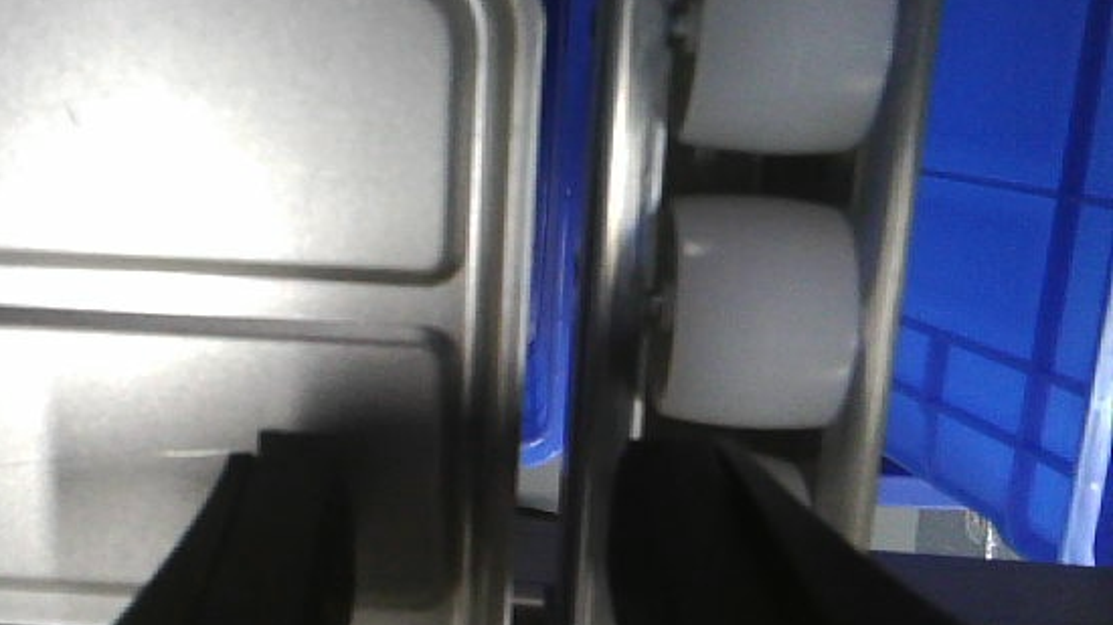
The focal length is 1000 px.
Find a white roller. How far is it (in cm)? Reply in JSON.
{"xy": [792, 25], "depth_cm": 12.3}
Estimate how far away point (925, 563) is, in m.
0.20
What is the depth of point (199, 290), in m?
0.12
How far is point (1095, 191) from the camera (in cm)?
33.6
